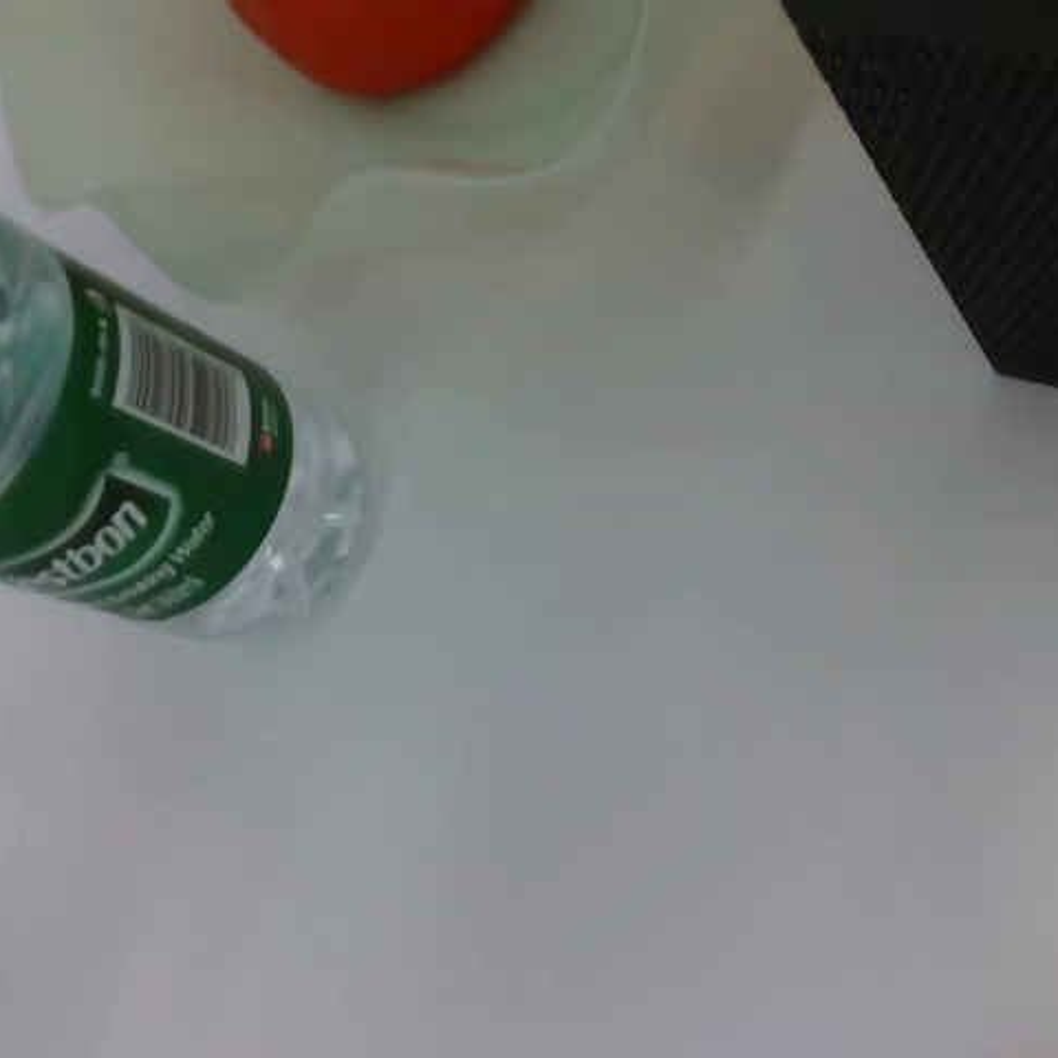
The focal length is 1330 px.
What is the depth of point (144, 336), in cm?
23.9
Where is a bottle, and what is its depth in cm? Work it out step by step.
Pixel: (148, 474)
Opposite edges: (53, 596), (205, 335)
Span in pixels = √((205 - 53)² + (596 - 335)²) = 302 px
True span ≈ 5.6 cm
Depth = focal length · true span / span in pixels = 1330 · 5.6 / 302 = 24.7 cm
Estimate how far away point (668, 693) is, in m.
0.249
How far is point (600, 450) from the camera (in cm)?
27.2
